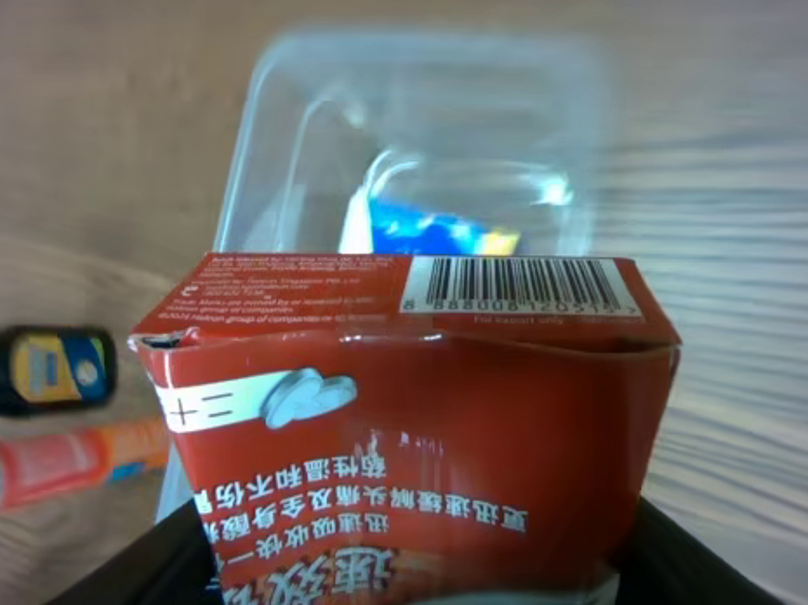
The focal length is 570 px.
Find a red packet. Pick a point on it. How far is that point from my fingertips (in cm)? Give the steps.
Where the fingertips would meet: pixel (412, 507), depth: about 9.5 cm
Red packet: pixel (412, 398), depth: about 6.7 cm
Ahead = object depth - fingertip depth = 6.7 - 9.5 = -2.8 cm
Right of the fingertips: about 0.0 cm
Down from the fingertips: about -2.3 cm
Straight-line distance = sqrt(ahead^2 + right^2 + down^2) = sqrt((-2.8)^2 + 0.0^2 + (-2.3)^2) = 3.6 cm
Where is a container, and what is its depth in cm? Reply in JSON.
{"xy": [431, 120], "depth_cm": 30.1}
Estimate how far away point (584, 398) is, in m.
0.064
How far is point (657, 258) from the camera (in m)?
0.262
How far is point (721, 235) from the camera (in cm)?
25.4
